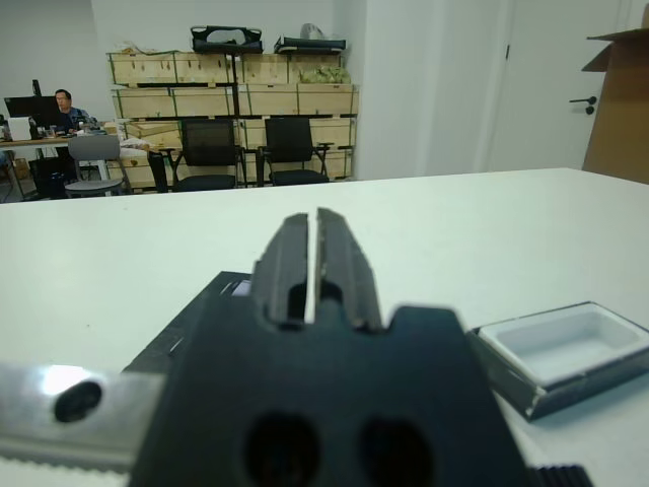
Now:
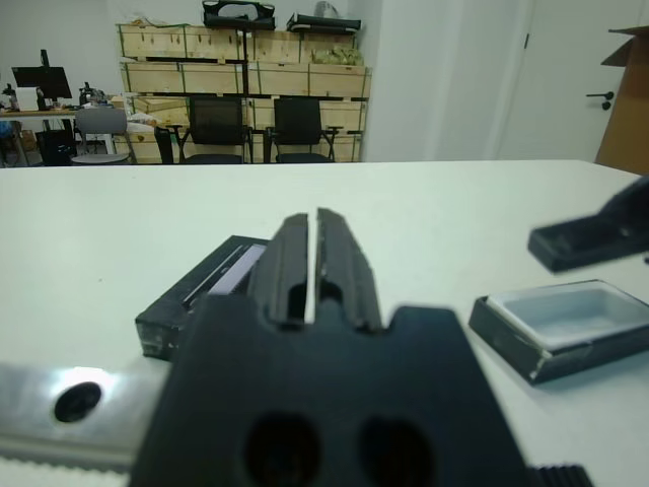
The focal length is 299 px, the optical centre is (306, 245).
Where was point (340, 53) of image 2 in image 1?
[327, 72]
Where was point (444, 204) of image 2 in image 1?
[435, 222]
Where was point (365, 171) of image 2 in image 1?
[358, 190]
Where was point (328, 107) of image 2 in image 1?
[318, 124]
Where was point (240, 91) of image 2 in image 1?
[231, 113]
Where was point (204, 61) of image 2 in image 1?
[194, 85]
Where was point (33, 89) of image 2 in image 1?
[26, 119]
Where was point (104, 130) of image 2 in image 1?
[98, 156]
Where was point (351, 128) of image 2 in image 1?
[341, 143]
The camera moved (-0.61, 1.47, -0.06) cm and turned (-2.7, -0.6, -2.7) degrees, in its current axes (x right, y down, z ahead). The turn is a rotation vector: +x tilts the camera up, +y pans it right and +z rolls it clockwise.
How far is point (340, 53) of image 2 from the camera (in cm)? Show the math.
Match in image 1: (327, 72)
Lens distortion: small
Without the rotation = (327, 72) rotated by (2.7, 0.6, 2.7) degrees = (340, 54)
Shift in y = 54 - 53 = 1 px, too small to triangulate
Estimated depth ~ 265.5 cm
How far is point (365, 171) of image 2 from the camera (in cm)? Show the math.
Match in image 1: (358, 190)
Lens distortion: small
Without the rotation = (358, 190) rotated by (2.7, 0.6, 2.7) degrees = (365, 178)
Shift in y = 178 - 171 = 7 px, too small to triangulate
Estimated depth ~ 60.1 cm
